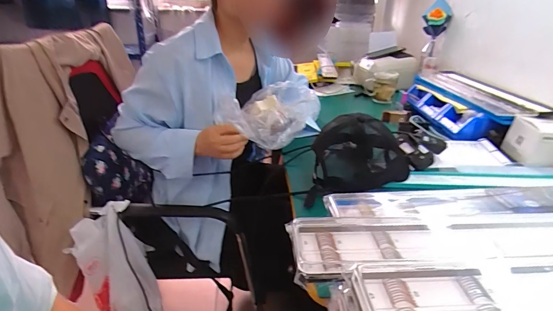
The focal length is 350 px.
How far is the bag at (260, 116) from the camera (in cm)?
82.6
